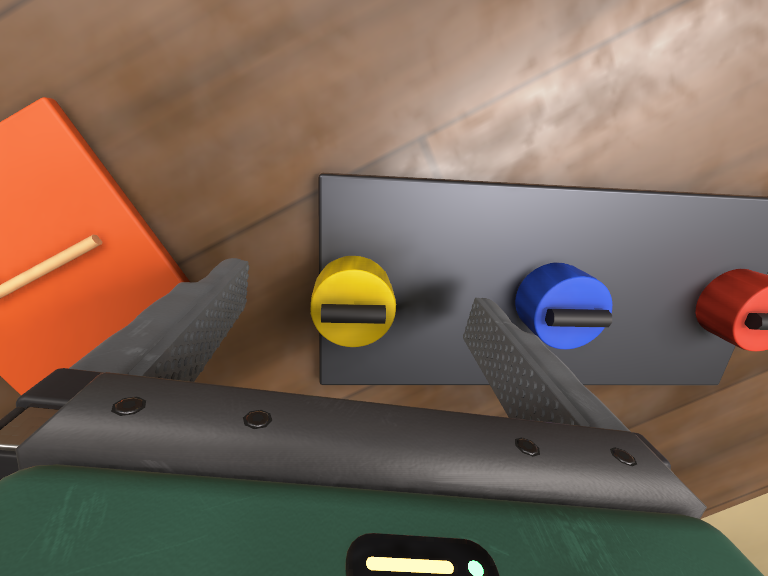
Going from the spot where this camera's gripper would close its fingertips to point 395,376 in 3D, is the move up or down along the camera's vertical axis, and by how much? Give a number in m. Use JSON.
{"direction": "down", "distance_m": 0.050}

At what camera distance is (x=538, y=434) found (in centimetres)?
7.6

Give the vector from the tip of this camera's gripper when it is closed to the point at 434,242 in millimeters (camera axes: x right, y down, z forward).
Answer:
(39, -32, 24)

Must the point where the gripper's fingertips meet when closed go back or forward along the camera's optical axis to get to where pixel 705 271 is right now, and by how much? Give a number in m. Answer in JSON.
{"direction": "forward", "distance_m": 0.045}

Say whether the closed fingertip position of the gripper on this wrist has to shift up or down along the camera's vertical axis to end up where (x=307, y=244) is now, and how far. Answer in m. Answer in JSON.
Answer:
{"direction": "up", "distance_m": 0.032}

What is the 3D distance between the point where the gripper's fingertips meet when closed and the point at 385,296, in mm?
13

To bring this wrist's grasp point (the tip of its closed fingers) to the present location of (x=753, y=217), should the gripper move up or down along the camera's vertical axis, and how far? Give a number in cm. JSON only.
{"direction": "up", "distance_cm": 4.8}

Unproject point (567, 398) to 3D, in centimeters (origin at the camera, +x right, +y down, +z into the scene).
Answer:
(5.6, 3.4, 11.3)

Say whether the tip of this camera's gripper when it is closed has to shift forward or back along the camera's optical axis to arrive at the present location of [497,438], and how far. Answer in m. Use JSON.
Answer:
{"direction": "back", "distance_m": 0.113}

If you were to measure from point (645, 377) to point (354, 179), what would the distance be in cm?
23.6

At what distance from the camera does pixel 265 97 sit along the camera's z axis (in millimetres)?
188

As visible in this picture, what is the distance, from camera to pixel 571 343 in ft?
0.688

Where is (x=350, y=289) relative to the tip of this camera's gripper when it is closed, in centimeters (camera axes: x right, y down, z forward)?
(-0.6, -0.6, 0.3)

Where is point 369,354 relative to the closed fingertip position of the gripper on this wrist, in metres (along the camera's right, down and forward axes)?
(0.002, 0.035, 0.047)

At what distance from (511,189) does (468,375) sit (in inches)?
4.68

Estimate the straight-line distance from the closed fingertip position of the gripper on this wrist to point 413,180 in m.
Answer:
0.070

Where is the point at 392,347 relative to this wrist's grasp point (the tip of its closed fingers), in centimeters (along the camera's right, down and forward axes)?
(1.6, 3.0, 4.6)

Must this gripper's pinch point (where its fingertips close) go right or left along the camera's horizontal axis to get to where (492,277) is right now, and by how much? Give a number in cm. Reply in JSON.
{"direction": "right", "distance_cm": 7.5}

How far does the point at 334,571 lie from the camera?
0.142 feet

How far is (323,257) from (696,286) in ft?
0.759
